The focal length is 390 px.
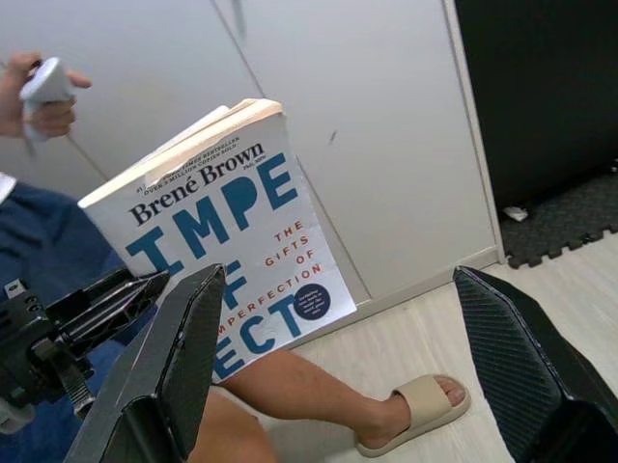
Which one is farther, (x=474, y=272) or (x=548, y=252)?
(x=548, y=252)

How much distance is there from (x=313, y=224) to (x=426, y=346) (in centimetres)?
75.9

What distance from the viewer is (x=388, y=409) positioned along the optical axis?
0.762 metres

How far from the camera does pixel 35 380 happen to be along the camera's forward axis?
0.217 metres

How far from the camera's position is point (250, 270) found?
0.301 meters

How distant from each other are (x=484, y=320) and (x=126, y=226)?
21.9 cm

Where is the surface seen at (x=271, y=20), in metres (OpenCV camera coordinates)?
(-0.064, -0.357, 0.675)

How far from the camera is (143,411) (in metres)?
0.066

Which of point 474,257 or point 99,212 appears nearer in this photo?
point 99,212

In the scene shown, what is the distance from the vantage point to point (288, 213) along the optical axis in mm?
296

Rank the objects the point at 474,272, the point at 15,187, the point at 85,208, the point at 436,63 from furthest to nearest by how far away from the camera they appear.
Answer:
the point at 436,63 → the point at 15,187 → the point at 85,208 → the point at 474,272

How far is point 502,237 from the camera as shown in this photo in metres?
1.064

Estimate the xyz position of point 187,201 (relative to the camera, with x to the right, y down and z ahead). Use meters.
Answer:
(-0.080, -0.017, 0.259)

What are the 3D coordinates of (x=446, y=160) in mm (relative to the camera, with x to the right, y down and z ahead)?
(307, -146, 869)

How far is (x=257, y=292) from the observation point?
31.0cm

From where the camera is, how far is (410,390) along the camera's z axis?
2.725 ft

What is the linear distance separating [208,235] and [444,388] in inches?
29.42

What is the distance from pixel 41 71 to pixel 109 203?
363mm

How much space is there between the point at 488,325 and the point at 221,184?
0.207 metres

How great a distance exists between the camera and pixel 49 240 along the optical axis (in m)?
0.481

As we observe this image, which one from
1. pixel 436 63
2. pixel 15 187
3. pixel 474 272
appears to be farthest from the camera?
pixel 436 63

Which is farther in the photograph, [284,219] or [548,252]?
[548,252]

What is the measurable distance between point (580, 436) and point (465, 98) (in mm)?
850
